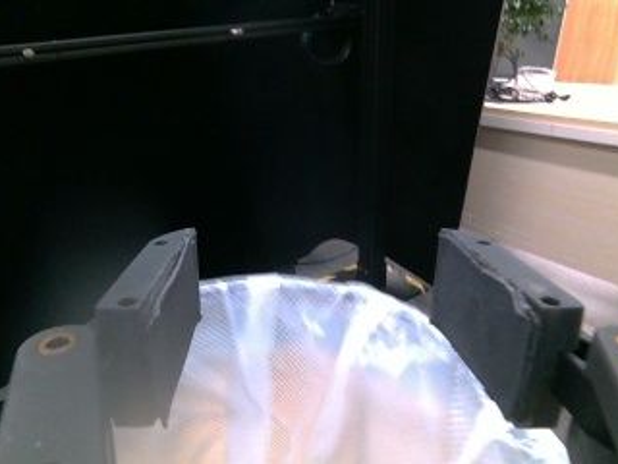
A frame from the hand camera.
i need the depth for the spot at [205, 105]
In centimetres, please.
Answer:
125.5 cm.
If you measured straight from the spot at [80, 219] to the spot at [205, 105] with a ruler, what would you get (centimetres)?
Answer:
About 49.3 cm.
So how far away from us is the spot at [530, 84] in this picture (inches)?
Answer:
Looks like 66.9 in.
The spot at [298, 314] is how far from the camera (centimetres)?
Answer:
Depth: 26.3 cm.
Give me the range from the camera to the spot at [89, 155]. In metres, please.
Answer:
Close to 1.083 m.
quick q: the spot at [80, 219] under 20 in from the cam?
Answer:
no
